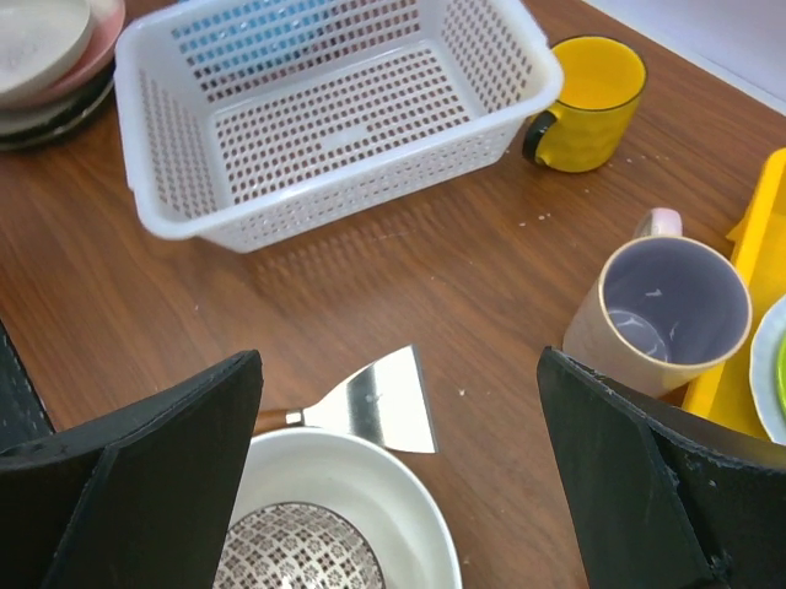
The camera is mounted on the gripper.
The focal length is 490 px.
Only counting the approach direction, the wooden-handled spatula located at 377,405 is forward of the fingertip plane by 102 millimetres.
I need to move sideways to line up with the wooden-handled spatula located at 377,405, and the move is 19 millimetres left.
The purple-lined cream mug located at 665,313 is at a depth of 349 millimetres.
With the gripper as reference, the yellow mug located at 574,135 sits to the right.
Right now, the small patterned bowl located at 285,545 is 206 millimetres from the gripper tips.
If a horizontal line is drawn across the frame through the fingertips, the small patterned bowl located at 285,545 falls below it.
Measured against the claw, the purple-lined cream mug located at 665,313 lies right.
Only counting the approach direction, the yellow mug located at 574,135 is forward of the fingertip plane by 286 millimetres.
